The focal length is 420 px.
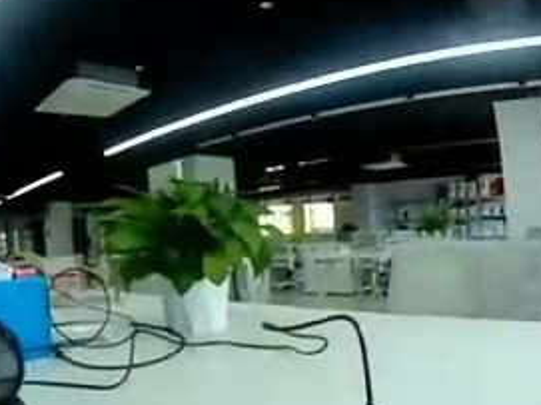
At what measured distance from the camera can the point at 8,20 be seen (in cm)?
260.4

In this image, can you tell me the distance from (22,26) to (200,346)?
10.495ft

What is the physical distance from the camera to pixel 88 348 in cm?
69.4

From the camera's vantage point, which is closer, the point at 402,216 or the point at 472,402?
the point at 472,402

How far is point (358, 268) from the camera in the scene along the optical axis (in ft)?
13.214

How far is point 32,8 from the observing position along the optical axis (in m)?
2.555

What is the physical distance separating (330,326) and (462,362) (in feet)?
1.107

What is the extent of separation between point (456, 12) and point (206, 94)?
8.880 ft

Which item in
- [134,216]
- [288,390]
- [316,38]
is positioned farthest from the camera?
[316,38]

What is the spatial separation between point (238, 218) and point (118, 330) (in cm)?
37.1

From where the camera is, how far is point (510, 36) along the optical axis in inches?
125.05

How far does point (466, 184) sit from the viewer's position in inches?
197.50

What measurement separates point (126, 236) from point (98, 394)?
13.01 inches

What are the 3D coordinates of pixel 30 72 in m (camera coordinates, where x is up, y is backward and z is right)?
(1.327, -3.442, -2.206)

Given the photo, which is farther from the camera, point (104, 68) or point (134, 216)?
point (104, 68)

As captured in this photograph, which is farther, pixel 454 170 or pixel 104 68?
pixel 454 170

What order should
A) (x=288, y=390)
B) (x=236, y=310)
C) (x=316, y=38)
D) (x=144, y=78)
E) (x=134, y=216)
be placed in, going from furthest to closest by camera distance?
(x=144, y=78), (x=316, y=38), (x=236, y=310), (x=134, y=216), (x=288, y=390)

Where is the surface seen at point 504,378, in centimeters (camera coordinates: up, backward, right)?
(-20.7, -44.6, 30.4)

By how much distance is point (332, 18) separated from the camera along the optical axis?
3231 mm

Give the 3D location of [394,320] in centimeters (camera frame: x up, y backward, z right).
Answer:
(-23.8, -83.8, 26.3)

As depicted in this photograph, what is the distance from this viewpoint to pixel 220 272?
73.7 cm

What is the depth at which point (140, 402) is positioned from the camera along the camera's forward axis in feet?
1.469

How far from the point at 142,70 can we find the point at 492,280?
12.348 feet
